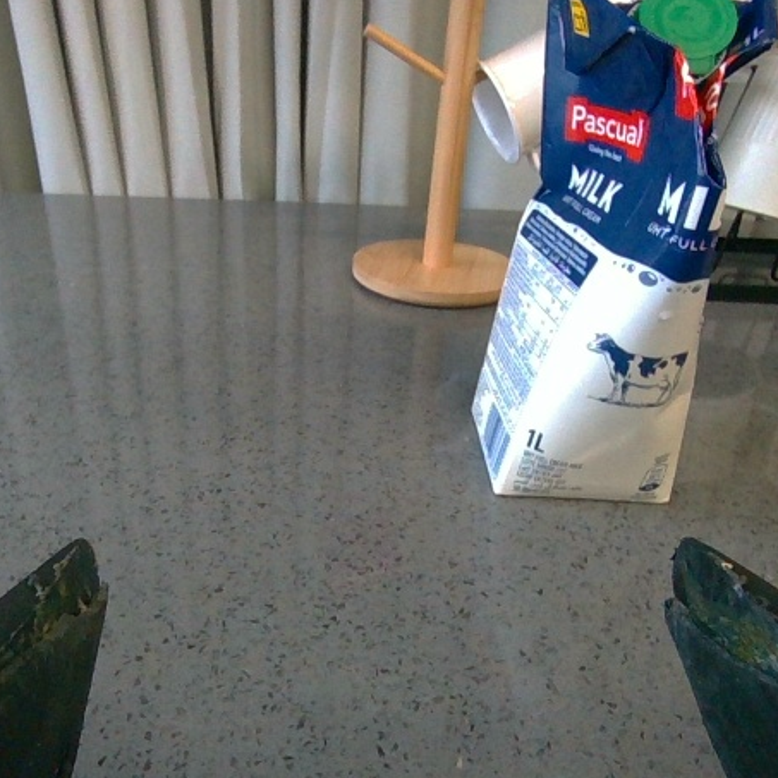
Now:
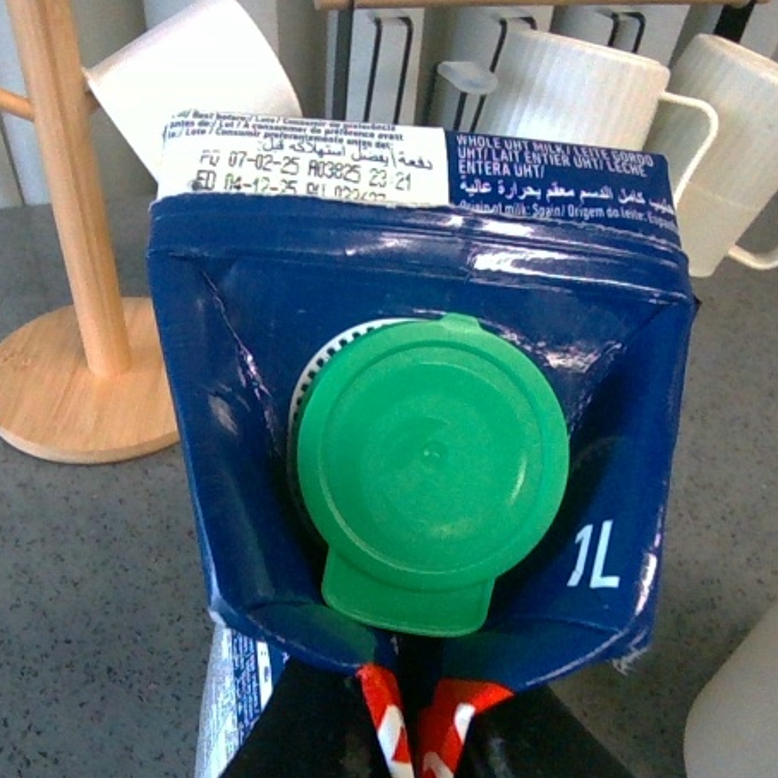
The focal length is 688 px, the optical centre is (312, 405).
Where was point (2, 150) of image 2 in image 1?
[356, 162]
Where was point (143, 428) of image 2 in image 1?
[463, 288]
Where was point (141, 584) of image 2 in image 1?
[465, 352]
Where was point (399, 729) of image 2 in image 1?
moved
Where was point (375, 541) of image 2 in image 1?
moved
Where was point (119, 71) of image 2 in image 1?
[499, 57]
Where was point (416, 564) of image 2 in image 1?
moved
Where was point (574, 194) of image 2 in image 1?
out of view
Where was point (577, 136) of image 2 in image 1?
out of view
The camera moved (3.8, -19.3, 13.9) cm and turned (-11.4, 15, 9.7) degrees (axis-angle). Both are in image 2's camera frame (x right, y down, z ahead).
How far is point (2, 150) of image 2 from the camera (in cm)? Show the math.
In image 1: (356, 162)
Lens distortion: small
Corrected for the turn = (356, 162) rotated by (11.4, -15, -9.7) degrees = (109, -4)
Shift in y = -4 - 150 = -154 px
Pixels from centre = -4 - 405 = -409 px
Depth = (focal length * move down - pixels from centre * move ahead) / shift = (688 * (-19.3) - (-409) * 13.9) / (-154) = (-13278.4 - (-5685.1)) / (-154) = -7593.3 / (-154) = 49.3 cm
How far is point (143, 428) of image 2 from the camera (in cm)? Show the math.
In image 1: (463, 288)
Lens distortion: small
Corrected for the turn = (463, 288) rotated by (11.4, -15, -9.7) degrees = (250, 134)
Shift in y = 134 - 428 = -294 px
Pixels from centre = 134 - 405 = -271 px
Depth = (focal length * move down - pixels from centre * move ahead) / shift = (688 * (-19.3) - (-271) * 13.9) / (-294) = (-13278.4 - (-3766.9)) / (-294) = -9511.5 / (-294) = 32.4 cm
